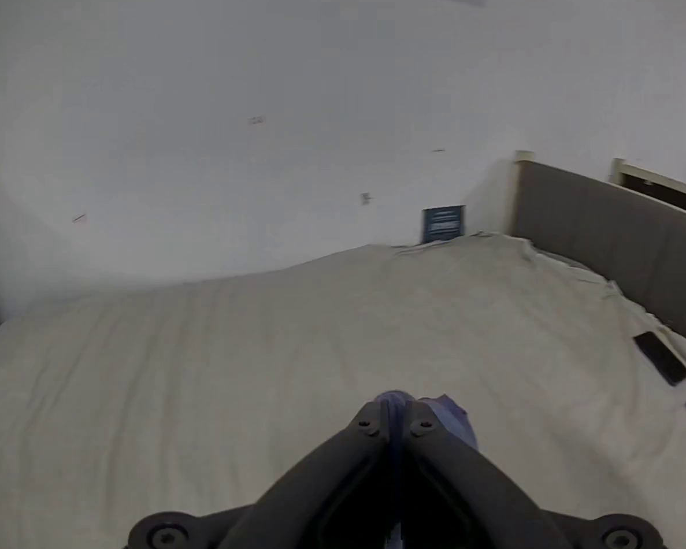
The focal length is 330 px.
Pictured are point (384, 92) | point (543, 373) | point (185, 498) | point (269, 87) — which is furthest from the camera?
point (384, 92)

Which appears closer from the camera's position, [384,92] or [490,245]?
[384,92]

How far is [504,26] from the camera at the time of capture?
88.6cm

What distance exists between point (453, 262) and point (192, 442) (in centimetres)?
86.5

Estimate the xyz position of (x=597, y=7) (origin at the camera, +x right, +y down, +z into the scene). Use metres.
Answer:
(1.146, -1.291, 0.858)

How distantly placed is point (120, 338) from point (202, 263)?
1.290ft

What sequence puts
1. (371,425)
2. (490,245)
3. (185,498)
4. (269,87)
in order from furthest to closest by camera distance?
(490,245)
(269,87)
(185,498)
(371,425)

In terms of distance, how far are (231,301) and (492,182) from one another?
3.436 ft

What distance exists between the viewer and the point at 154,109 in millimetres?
807

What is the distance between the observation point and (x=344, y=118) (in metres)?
0.959

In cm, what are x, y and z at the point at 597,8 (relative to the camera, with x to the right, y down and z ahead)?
(114.6, -128.2, 86.3)

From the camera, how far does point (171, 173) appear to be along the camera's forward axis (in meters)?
0.906

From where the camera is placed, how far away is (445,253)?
3.472 feet

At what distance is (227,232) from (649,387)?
1214 millimetres

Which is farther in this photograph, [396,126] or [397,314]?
[396,126]

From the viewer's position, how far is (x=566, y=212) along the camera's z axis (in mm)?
867

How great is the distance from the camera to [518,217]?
3.632 ft

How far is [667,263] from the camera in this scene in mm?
528

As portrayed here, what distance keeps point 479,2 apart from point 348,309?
3.793 ft

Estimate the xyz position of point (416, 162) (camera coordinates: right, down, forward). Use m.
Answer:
(0.249, -0.392, 1.077)

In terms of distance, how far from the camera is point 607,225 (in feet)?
2.347

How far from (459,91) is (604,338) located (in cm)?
92.9

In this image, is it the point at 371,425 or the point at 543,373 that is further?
the point at 543,373
